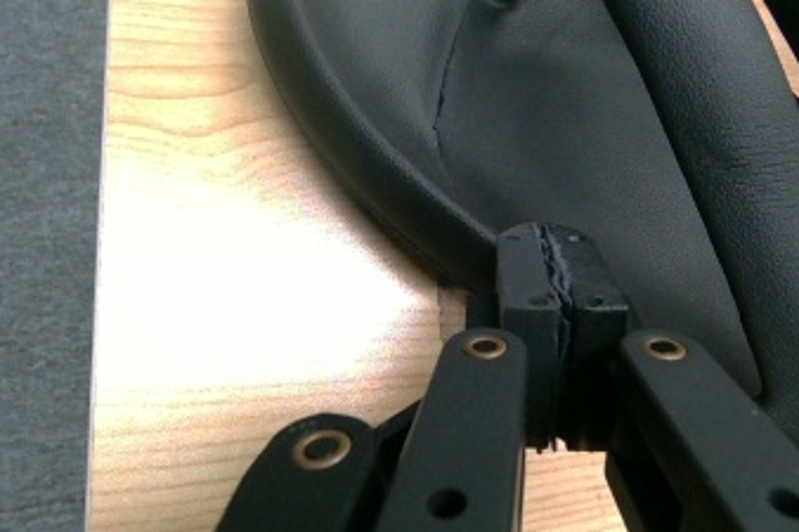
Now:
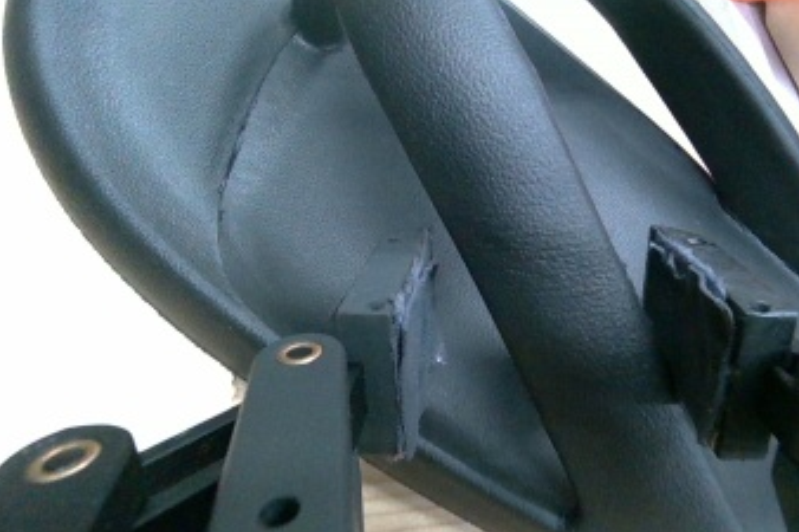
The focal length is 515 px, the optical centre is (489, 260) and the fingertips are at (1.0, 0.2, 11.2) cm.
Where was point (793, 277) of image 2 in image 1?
out of view
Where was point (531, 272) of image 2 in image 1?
[756, 185]
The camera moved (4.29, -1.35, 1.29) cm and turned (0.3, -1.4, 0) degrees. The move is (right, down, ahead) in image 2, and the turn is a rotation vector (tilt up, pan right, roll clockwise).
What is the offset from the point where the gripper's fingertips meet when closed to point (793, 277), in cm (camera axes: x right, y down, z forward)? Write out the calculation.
Match in image 1: out of view, so can't triangulate
Depth ~ 14.4 cm
Right of the camera = (x - centre x) * depth / focal length = (793 - 489) * 14.4 / 515 = 8.5 cm
Down from the camera = (y - centre y) * depth / focal length = (277 - 260) * 14.4 / 515 = 0.5 cm
Offset = (right, down, depth) - fingertips = (8.5, 0.5, 14.4) - (1.0, 0.2, 11.2) = (7.5, 0.3, 3.2) cm
Between the fingers? no
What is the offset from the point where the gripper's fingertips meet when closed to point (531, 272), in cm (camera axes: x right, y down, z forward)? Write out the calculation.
Match in image 1: (756, 185)
Lens distortion: small
Without the rotation = (756, 185) rotated by (-0.3, 1.4, 0) degrees = (772, 187)
Disparity in x = 772 - 531 = 241 px
Pixels from centre = 772 - 489 = 283 px
Depth = (focal length * move right - pixels from centre * move ahead) / disparity = (515 * 4.29 - 283 * 1.29) / 241 = (2209.35 - 365.07) / 241 = 1844.28 / 241 = 7.7 cm
Right of the camera = (x - centre x) * depth / focal length = (531 - 489) * 7.7 / 515 = 0.6 cm
Down from the camera = (y - centre y) * depth / focal length = (272 - 260) * 7.7 / 515 = 0.2 cm
Offset = (right, down, depth) - fingertips = (0.6, 0.2, 7.7) - (1.0, 0.2, 11.2) = (-0.4, 0.0, -3.5) cm
Between the fingers? maybe
